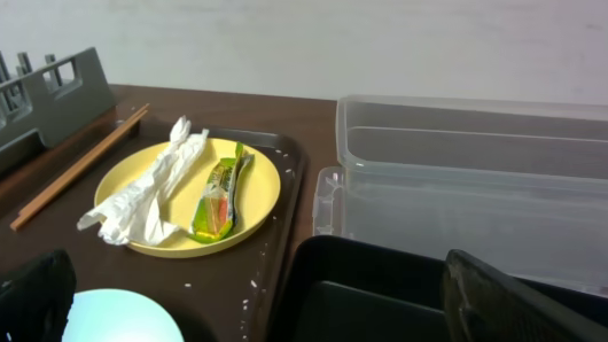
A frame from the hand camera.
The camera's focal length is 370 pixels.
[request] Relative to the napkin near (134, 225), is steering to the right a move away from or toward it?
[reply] Away from
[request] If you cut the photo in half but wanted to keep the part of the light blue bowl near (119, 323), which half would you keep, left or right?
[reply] Left
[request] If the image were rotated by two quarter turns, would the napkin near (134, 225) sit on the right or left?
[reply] Right
